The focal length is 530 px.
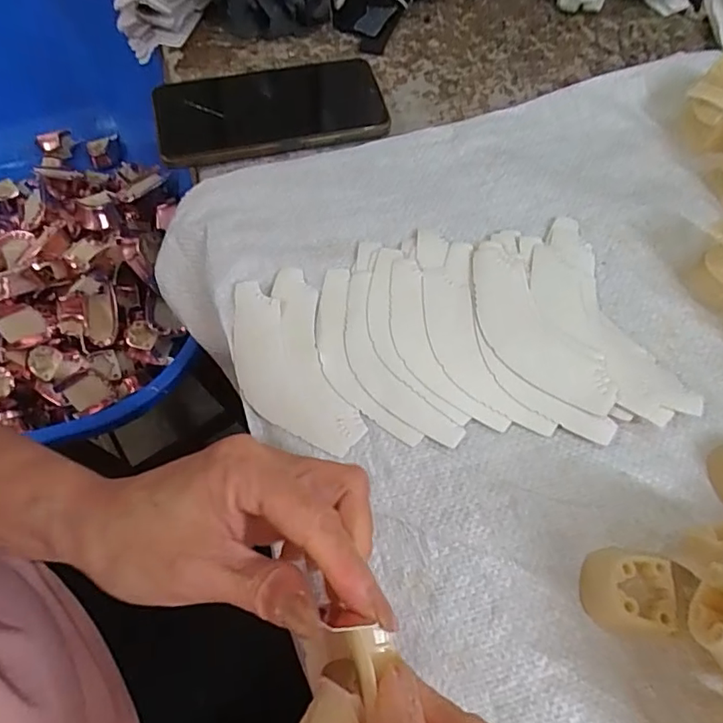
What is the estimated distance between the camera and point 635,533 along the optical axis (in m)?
0.27

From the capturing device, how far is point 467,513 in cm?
27.1

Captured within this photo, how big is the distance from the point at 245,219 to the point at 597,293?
22.8 centimetres

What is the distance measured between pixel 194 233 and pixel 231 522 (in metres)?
0.22

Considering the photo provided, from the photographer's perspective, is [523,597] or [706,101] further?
[706,101]

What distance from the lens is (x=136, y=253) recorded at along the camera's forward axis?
0.46 m

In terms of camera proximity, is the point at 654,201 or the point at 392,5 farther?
the point at 392,5

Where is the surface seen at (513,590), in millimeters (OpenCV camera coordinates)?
(74, 111, 258)

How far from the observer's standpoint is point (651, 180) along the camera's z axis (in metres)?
0.37

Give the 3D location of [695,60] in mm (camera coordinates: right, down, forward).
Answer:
(244, -221, 397)

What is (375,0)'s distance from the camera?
442mm

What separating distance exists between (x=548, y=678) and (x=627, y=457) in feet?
0.39

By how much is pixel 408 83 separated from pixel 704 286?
25.9 centimetres

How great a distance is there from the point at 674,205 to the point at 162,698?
0.48 meters

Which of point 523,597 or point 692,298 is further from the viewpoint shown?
point 692,298

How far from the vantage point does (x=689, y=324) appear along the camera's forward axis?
1.058 ft

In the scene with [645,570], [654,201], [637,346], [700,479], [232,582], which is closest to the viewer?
[232,582]

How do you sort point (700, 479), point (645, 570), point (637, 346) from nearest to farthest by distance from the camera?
point (645, 570) → point (700, 479) → point (637, 346)

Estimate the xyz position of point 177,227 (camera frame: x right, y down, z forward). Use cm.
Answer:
(-12.2, -8.9, 35.1)

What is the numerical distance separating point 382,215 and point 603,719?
0.966ft

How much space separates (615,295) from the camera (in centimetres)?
33.2

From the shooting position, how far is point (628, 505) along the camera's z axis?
27.5 cm

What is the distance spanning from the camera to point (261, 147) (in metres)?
0.37
